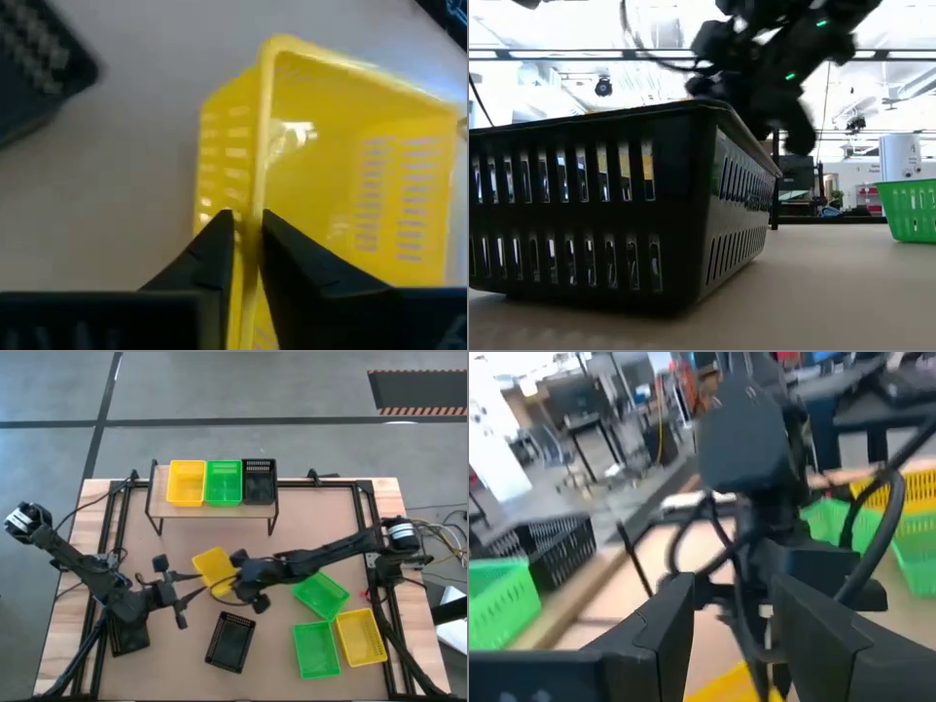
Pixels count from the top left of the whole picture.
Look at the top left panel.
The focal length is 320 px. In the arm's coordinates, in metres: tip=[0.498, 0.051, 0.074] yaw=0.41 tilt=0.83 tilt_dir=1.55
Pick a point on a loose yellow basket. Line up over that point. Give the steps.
Loose yellow basket: at (340, 185)
Spot straight below the gripper: (192, 255)
Gap right in the picture ≈ 0.083 m
Gap up in the picture ≈ 0.043 m
Picture right, in the arm's axes = (cos(yaw), sin(yaw)) = (cos(0.41), sin(0.41)) = (0.917, 0.399)
Picture up, in the arm's axes = (-sin(yaw), cos(yaw)) = (-0.399, 0.917)
Move = gap right × picture right + gap up × picture up = 0.083 × (0.917, 0.399) + 0.043 × (-0.399, 0.917) = (0.059, 0.073) m
New position = tip + move = (0.498, 0.051) + (0.059, 0.073) = (0.557, 0.124) m
Length of the move = √(0.059² + 0.073²) = 0.094 m
Lined up already (within 0.02 m)? 0.094 ≥ 0.02, so no
